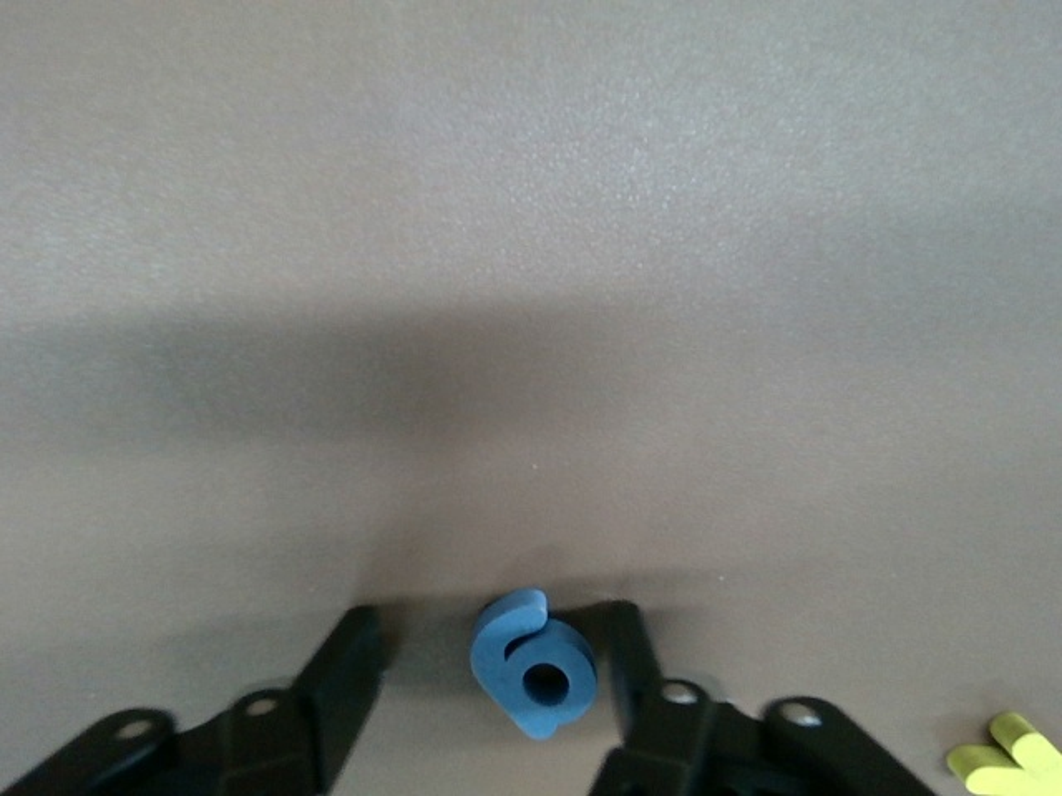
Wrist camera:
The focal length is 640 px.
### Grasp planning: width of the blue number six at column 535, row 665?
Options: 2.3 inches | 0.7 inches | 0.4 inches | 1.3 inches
1.3 inches

